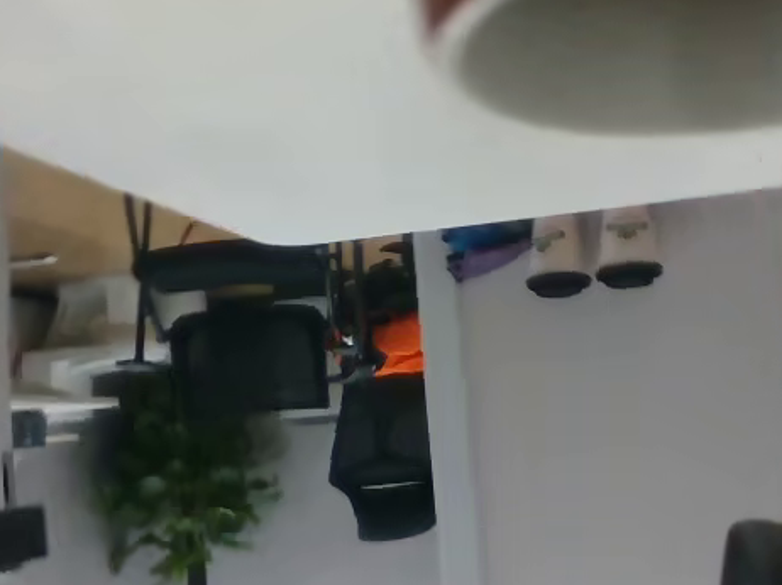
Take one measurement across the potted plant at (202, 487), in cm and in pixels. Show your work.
Actual span ≈ 58.1 cm
Opposite edges: (107, 463), (266, 503)
Apparent span = √((266 - 107)² + (503 - 463)²) = 164 px
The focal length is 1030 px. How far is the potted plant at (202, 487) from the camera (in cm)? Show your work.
Distance = focal length × actual span / apparent span = 1030 × 58.1 / 164 = 364.9 cm
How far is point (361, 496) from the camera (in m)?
3.268
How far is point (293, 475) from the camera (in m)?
3.814
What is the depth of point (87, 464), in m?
3.599
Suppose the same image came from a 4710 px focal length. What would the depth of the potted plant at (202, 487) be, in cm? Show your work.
Distance = focal length × actual span / apparent span = 4710 × 58.1 / 164 = 1668.6 cm
